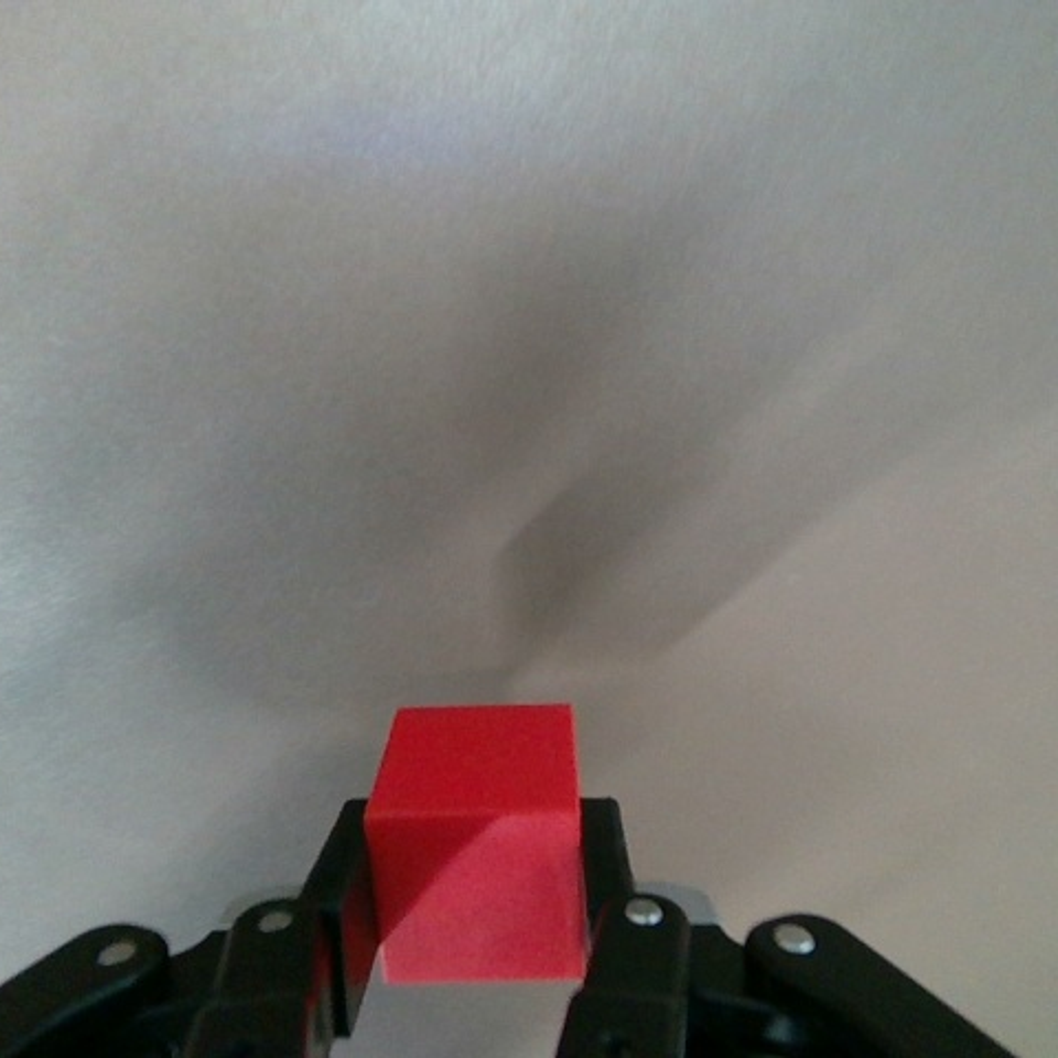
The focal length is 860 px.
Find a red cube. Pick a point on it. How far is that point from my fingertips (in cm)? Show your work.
Where the fingertips would meet: pixel (480, 843), depth ≈ 16.4 cm
Red cube: pixel (474, 803), depth ≈ 14.1 cm
Forward = object depth − fingertip depth = 14.1 − 16.4 = -2.3 cm
Right of the fingertips ≈ 0.1 cm
Down from the fingertips ≈ -1.5 cm
Straight-line distance = √(forward² + right² + down²) = √((-2.3)² + 0.1² + (-1.5)²) = 2.7 cm
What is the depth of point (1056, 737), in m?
0.23
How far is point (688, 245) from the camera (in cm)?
17.1
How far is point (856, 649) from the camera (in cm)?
21.6
